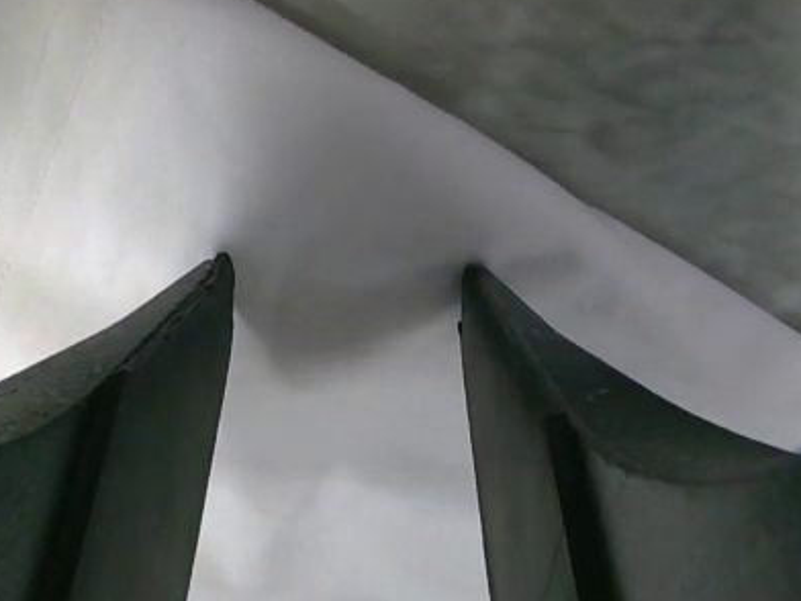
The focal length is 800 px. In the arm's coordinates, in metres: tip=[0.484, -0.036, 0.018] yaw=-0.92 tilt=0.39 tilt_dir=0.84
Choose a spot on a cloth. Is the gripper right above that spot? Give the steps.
Cloth: pixel (142, 125)
Spot straight below the gripper: (347, 272)
Gap right in the image ≈ -0.037 m
Gap up in the image ≈ 0.027 m
Image right, in the arm's axes = (cos(yaw), sin(yaw)) = (cos(-0.92), sin(-0.92)) = (0.606, -0.796)
Image up, in the arm's axes = (-sin(yaw), cos(yaw)) = (0.796, 0.606)
Move = gap right × image right + gap up × image up = -0.037 × (0.606, -0.796) + 0.027 × (0.796, 0.606) = (-0.001, 0.046) m
Goal = tip + move = (0.484, -0.036) + (-0.001, 0.046) = (0.483, 0.010) m
Length of the move = √((-0.001)² + 0.046²) = 0.046 m
Lined up (within 0.02 m)? 0.046 ≥ 0.02, so no
